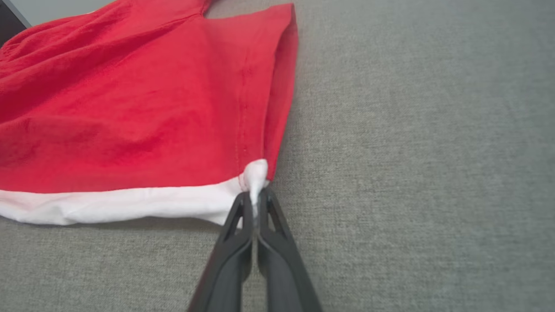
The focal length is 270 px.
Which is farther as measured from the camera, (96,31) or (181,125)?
(96,31)

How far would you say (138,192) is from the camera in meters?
0.136

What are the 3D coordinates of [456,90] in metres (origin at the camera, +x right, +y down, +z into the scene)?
(0.088, -0.032, 0.142)

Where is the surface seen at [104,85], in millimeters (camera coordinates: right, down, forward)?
(-129, -53, 193)

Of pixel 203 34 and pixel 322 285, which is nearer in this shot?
pixel 322 285

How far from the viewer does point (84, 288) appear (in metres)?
0.125

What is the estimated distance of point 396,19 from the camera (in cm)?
18.4

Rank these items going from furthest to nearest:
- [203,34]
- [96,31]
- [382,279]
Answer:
[96,31] → [203,34] → [382,279]

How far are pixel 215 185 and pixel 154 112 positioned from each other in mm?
71

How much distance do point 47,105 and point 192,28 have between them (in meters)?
0.127

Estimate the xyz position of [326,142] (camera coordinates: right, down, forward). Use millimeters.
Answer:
(24, -7, 138)

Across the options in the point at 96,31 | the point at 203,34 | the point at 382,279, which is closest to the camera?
the point at 382,279

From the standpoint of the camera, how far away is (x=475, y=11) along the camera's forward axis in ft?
0.575

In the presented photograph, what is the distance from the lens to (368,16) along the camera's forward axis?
191mm

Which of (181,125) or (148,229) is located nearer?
(148,229)

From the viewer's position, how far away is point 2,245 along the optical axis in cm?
14.7

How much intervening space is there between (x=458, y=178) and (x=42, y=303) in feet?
0.666

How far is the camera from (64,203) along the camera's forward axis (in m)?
0.141

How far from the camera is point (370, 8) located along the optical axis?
0.198 metres

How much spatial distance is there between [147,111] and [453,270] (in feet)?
0.560

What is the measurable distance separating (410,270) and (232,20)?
193 millimetres

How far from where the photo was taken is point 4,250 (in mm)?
145

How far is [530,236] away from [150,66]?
0.742 ft
